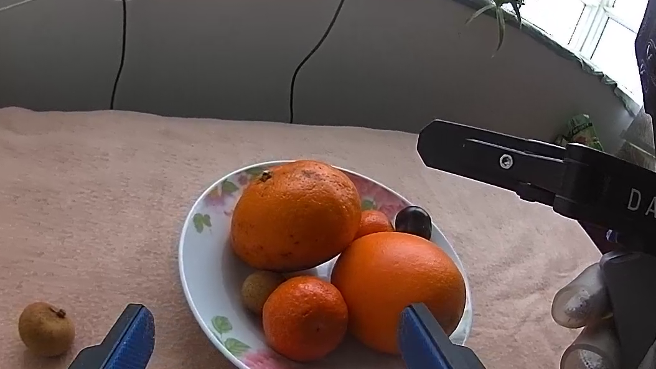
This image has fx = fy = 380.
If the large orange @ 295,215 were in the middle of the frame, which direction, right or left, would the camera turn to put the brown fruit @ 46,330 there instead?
Left.
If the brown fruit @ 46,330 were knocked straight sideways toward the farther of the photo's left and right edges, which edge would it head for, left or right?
Right.
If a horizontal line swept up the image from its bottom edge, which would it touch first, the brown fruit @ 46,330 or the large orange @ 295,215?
The brown fruit.
